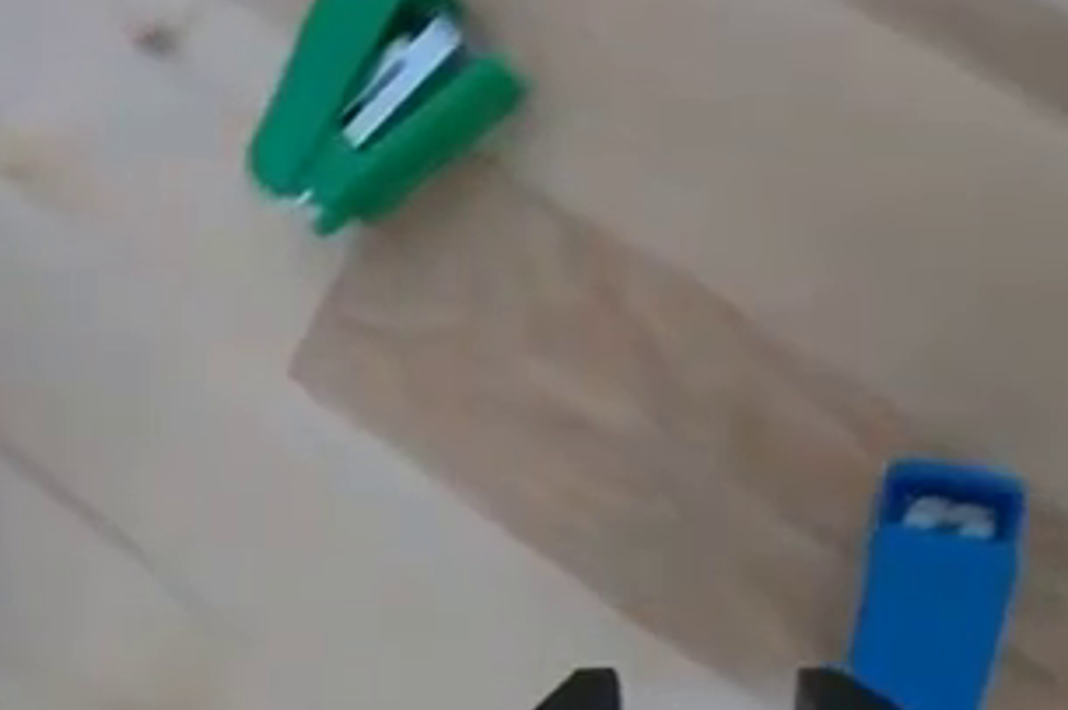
Query: If the green rectangular stapler at <397, 92> stays put, which way does the small blue rectangular stapler at <947, 505> go to reach it, right or left?
(A) right
(B) left
Result: B
Query: Can you confirm whether the green rectangular stapler at <397, 92> is narrower than 6 cm?
(A) Yes
(B) No
Result: A
Query: The green rectangular stapler at <397, 92> doesn't move. Which direction in the frame, up or down, does the small blue rectangular stapler at <947, 505> have to travel to reach it?
(A) up
(B) down
Result: A
